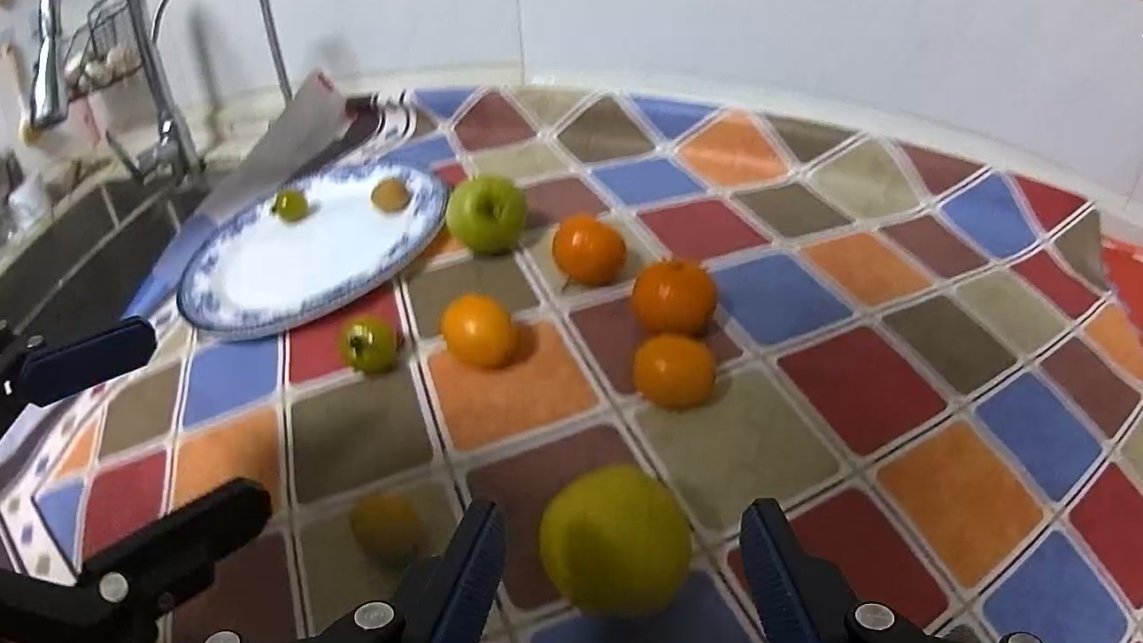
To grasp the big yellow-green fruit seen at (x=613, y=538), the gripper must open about 4.7 cm.
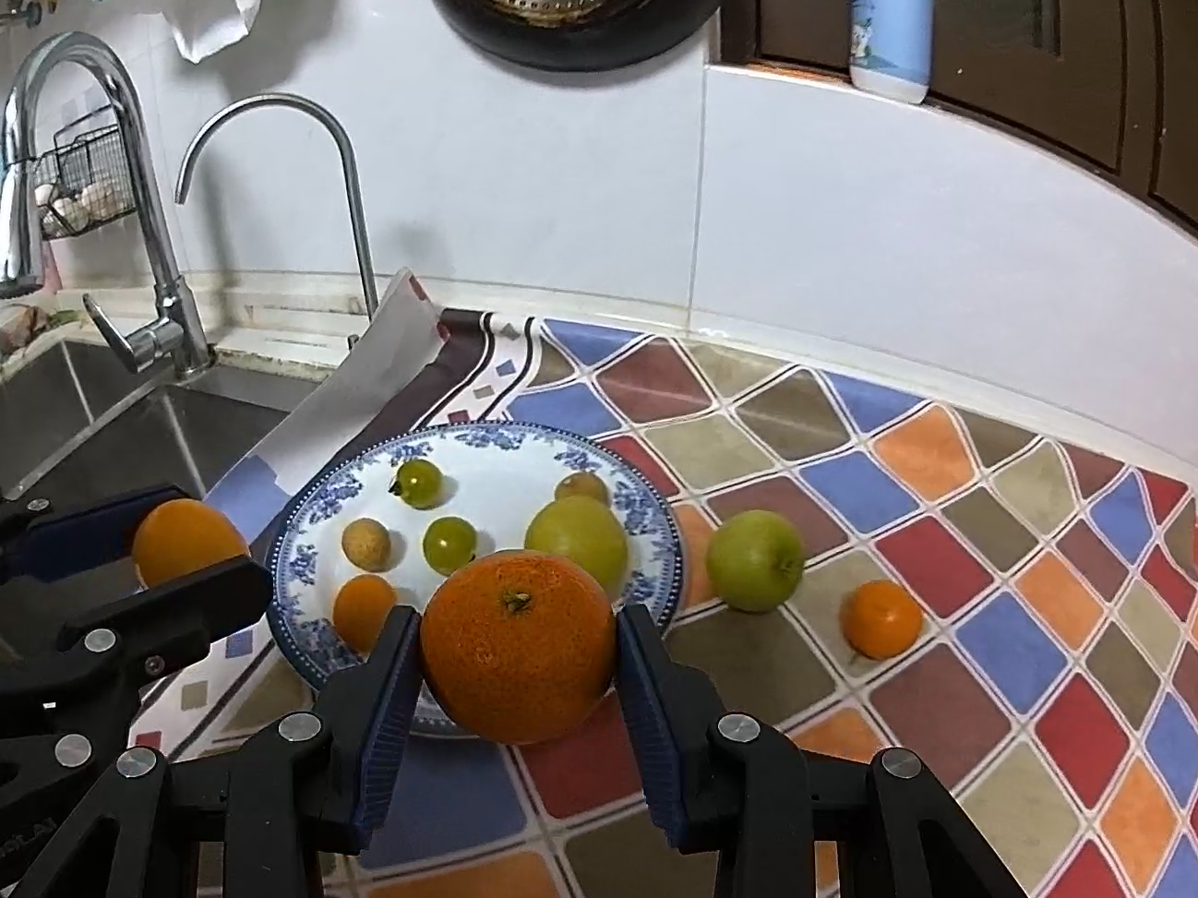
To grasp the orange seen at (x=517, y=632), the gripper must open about 3.9 cm.
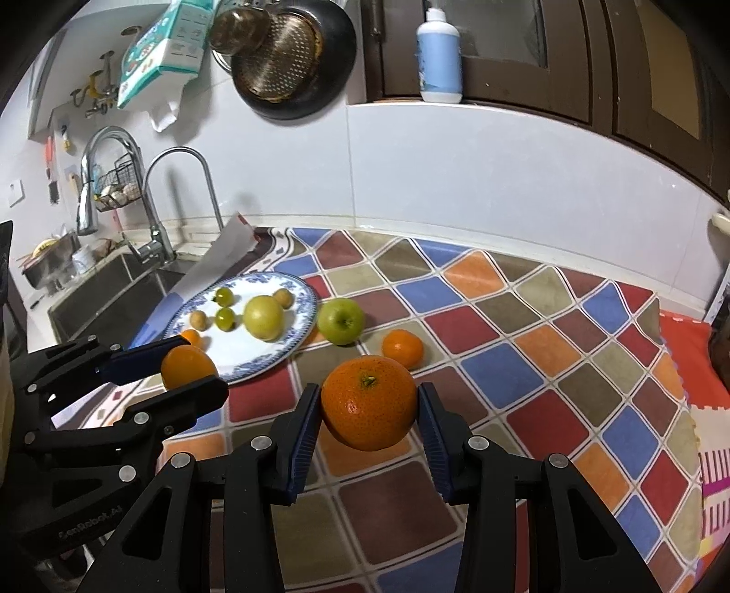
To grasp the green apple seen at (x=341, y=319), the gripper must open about 4.9 cm.
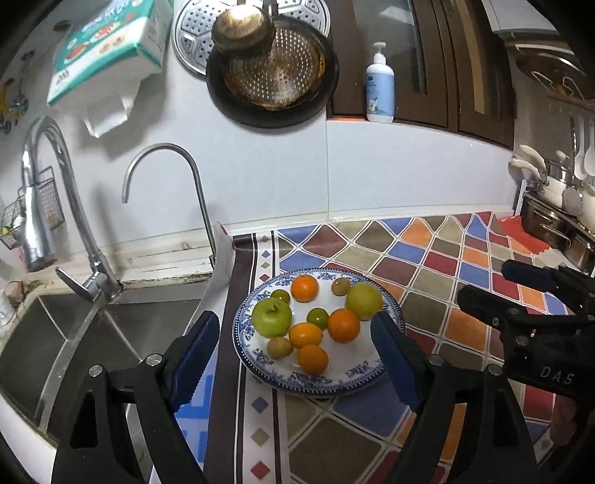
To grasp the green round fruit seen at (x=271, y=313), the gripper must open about 4.8 cm.
